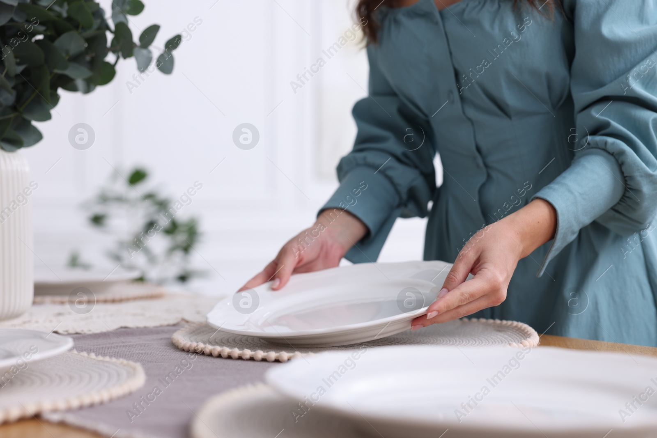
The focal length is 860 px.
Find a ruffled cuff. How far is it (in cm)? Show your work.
Pixel: (581, 196)
Endpoints: (537, 275), (610, 154)
Apparent span = sqrt((610 - 537)**2 + (275 - 154)**2) = 141 px
Physical span ~ 15.9 cm
Distance = focal length * physical span / apparent span = 860 * 15.9 / 141 = 97.0 cm
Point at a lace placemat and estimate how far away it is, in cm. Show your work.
Pixel: (421, 336)
Endpoints: (177, 344), (537, 333)
Apparent span = sqrt((537 - 177)**2 + (344 - 333)**2) = 360 px
Physical span ~ 35.9 cm
Distance = focal length * physical span / apparent span = 860 * 35.9 / 360 = 85.8 cm
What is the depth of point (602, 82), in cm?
104.0
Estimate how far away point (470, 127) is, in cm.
117.4
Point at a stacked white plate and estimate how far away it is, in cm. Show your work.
Pixel: (334, 305)
Endpoints: (212, 324), (440, 287)
Apparent span = sqrt((440 - 212)**2 + (324 - 287)**2) = 231 px
Physical span ~ 24.8 cm
Distance = focal length * physical span / apparent span = 860 * 24.8 / 231 = 92.3 cm
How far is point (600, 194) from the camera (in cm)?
97.7
